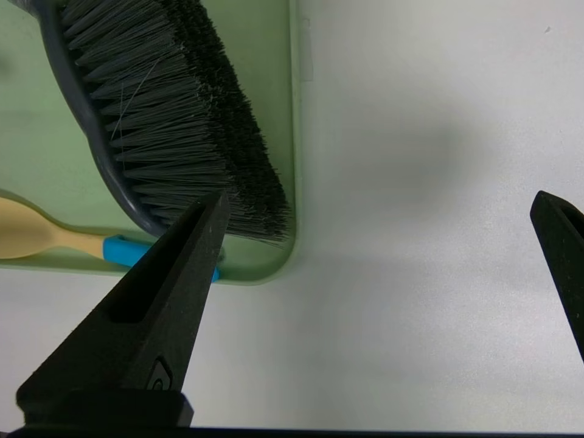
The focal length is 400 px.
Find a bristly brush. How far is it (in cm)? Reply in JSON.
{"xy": [177, 115], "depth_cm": 17.1}
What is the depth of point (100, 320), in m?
0.076
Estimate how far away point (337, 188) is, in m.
0.218
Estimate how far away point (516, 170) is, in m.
0.200
